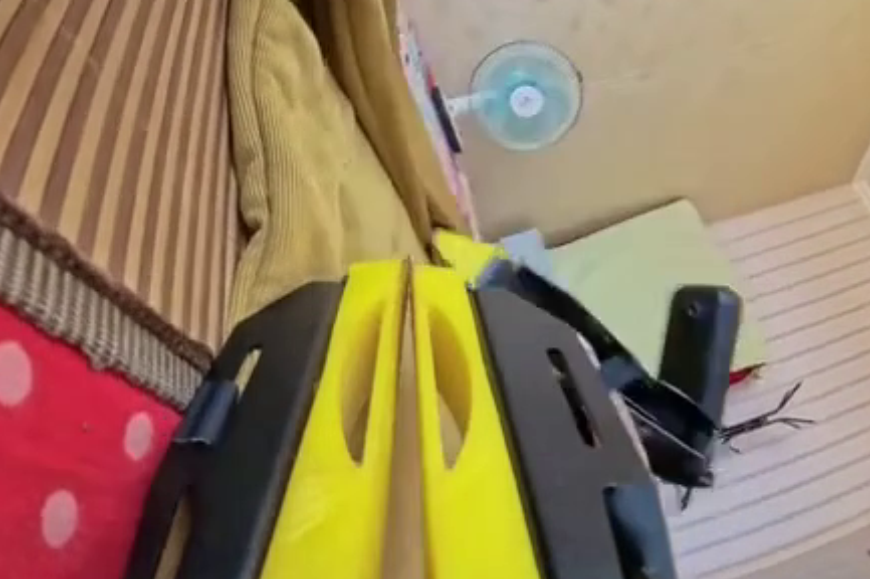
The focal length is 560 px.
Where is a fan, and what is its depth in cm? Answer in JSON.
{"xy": [525, 95], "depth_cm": 188.8}
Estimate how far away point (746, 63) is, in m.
2.227
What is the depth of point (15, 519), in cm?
6.7
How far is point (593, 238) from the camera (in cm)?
301.9
